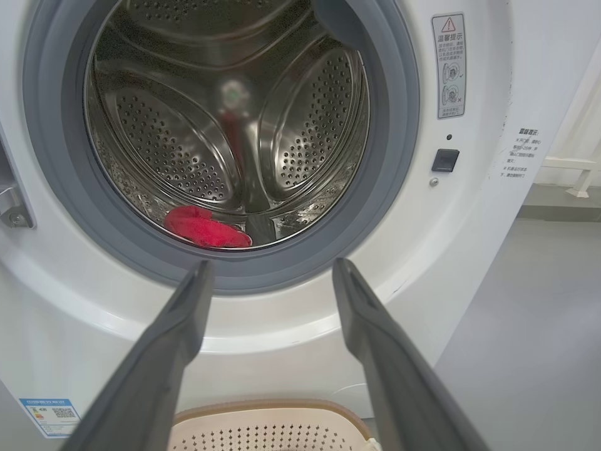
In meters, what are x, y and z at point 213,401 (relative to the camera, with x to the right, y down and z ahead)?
(-0.124, 0.256, 0.415)

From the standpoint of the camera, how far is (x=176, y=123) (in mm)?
600

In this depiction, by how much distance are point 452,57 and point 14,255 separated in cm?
44.9

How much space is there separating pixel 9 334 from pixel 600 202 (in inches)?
80.86

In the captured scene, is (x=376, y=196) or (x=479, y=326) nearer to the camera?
(x=376, y=196)

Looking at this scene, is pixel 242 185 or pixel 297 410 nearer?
pixel 297 410

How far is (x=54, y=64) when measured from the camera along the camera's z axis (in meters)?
0.21

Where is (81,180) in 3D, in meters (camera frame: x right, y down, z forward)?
(-0.202, -0.043, 0.263)

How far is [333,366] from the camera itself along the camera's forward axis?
422 mm

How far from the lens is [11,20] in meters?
0.20

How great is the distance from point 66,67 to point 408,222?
13.66 inches

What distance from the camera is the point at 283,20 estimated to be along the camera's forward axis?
20.40 inches

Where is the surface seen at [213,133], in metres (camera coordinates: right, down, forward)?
(-0.178, -0.190, 0.618)

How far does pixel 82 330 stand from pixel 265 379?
241 mm

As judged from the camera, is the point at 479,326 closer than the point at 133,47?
No

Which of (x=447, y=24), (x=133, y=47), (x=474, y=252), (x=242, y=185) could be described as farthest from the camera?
(x=242, y=185)

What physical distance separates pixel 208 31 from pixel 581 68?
50.9 cm

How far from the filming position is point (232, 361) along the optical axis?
1.245 ft

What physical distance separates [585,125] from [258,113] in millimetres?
1545

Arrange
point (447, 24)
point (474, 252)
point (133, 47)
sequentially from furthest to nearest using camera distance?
point (133, 47), point (474, 252), point (447, 24)

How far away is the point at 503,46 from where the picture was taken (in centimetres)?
25.9

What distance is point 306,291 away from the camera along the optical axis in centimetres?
37.1

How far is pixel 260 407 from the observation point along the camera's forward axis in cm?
40.2
